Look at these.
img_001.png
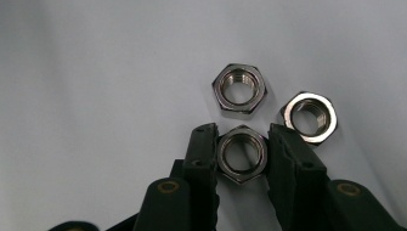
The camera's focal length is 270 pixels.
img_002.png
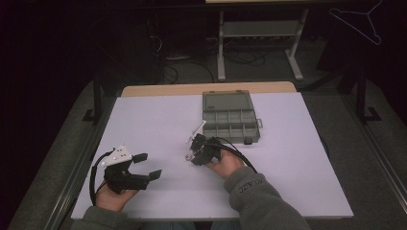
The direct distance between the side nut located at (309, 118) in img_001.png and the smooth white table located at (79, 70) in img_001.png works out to 4in.
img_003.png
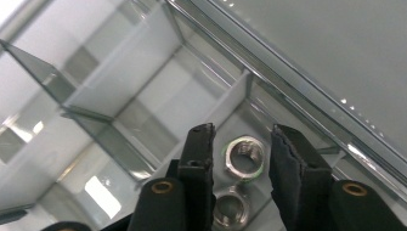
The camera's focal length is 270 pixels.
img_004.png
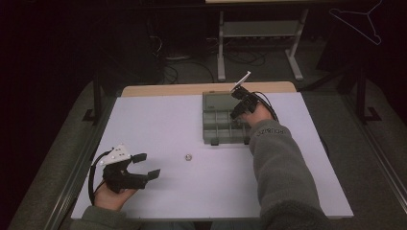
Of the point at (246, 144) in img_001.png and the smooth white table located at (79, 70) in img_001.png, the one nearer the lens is the point at (246, 144) in img_001.png.
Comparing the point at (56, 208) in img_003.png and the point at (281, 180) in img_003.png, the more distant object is the point at (56, 208) in img_003.png.
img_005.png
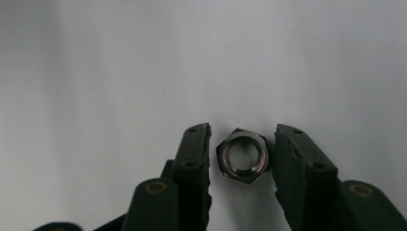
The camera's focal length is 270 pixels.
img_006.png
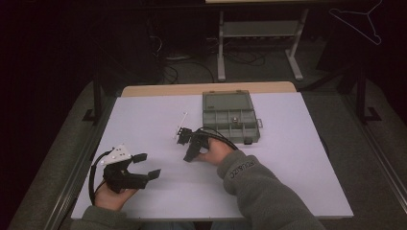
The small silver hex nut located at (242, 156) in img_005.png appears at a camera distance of 5in.
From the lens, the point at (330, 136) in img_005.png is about 4in away.
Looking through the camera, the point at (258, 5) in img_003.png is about 6in away.
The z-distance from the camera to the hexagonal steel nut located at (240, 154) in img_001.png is 4in.
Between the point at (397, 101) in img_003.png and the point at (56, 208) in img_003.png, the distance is 8in.
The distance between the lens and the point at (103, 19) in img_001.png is 5in.
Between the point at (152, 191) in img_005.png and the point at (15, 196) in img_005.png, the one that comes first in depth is the point at (152, 191) in img_005.png.
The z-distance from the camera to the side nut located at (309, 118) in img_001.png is 4in.
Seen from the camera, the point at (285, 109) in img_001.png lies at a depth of 4in.
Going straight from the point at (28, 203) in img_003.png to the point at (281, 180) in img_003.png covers 5in.
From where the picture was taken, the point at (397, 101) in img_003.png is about 5in away.
